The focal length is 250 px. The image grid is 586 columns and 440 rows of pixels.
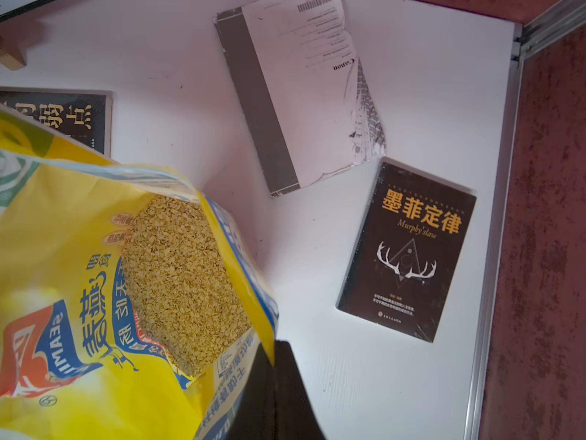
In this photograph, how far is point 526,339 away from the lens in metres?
0.405

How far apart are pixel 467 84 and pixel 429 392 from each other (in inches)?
17.28

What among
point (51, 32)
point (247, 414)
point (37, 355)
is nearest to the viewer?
point (247, 414)

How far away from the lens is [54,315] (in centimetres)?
15.2

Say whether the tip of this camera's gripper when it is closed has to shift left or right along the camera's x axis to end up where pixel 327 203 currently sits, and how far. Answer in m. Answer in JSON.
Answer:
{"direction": "right", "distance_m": 0.057}

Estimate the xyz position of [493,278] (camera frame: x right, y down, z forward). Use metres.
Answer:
(0.331, 0.090, 0.447)

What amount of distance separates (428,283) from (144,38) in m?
0.526

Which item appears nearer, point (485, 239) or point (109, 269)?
point (109, 269)

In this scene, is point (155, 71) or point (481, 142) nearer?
point (155, 71)

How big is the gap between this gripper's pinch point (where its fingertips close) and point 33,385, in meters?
0.152

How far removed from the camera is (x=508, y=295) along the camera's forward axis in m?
0.439

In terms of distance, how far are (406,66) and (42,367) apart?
0.507 metres

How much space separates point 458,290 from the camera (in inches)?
15.54

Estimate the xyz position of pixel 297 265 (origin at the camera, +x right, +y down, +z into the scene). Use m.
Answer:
(0.004, 0.061, 0.364)

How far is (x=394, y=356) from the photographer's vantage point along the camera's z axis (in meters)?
0.384

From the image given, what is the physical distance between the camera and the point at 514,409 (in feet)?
1.333

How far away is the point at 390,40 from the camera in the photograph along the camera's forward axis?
38.4 cm

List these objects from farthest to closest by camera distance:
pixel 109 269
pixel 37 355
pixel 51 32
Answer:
pixel 51 32 → pixel 109 269 → pixel 37 355

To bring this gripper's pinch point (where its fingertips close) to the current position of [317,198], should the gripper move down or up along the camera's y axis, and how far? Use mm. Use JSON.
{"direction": "up", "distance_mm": 79}

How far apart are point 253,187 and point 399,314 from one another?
0.887 ft

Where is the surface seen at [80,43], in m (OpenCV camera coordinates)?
(-0.304, -0.233, 0.319)

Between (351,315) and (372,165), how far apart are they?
20.8 centimetres

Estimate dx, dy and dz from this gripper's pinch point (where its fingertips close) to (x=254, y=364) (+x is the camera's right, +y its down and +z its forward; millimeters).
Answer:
(-5, -5, -16)

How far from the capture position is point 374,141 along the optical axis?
14.29 inches

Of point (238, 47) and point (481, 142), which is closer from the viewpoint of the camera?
point (238, 47)

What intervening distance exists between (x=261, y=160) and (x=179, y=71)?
0.555 feet

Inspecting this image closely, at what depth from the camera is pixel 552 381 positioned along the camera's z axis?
36.8 cm
